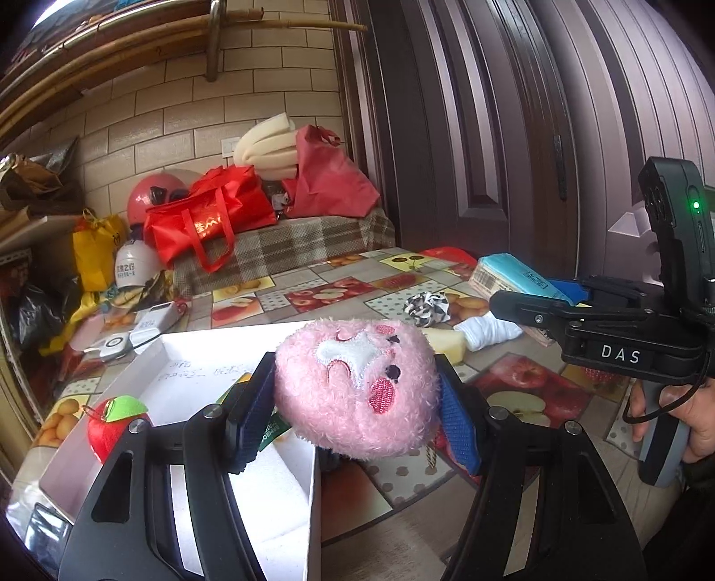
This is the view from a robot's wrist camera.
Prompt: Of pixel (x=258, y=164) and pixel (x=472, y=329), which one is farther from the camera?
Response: Pixel (x=258, y=164)

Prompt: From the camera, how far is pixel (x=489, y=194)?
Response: Around 76.6 cm

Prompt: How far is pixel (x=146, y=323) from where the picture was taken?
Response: Around 39.1 cm

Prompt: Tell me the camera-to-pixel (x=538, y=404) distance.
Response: Around 19.8 cm

